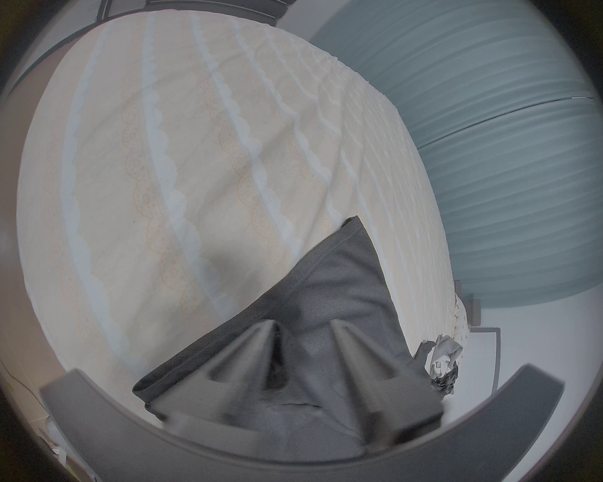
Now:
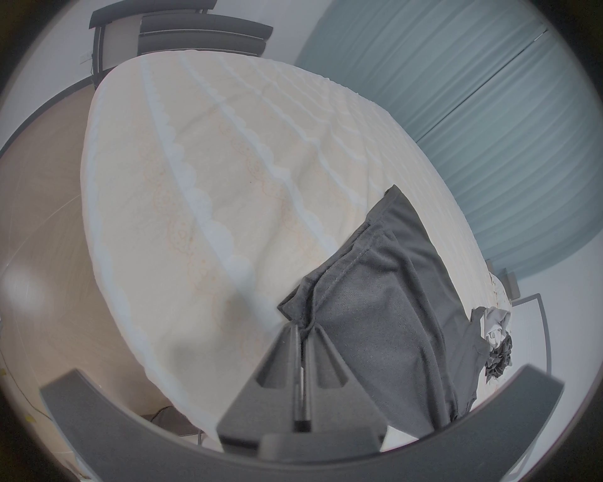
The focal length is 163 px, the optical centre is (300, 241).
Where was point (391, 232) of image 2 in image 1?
[325, 285]
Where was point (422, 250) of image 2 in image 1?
[369, 300]
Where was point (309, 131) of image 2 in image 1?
[258, 126]
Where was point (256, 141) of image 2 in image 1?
[161, 151]
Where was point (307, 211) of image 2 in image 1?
[201, 263]
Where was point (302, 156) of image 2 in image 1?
[224, 170]
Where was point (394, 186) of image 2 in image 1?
[359, 215]
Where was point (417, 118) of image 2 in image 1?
[426, 124]
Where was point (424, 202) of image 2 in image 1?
[400, 227]
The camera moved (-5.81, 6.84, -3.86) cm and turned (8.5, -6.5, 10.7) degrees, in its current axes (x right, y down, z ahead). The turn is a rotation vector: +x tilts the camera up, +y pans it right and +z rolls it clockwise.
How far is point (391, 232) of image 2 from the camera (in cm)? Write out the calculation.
In image 1: (325, 285)
Lens distortion: too large to triangulate
Estimated depth ≈ 18.1 cm
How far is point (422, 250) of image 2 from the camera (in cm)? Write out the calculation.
In image 1: (369, 300)
Lens distortion: too large to triangulate
Estimated depth ≈ 20.8 cm
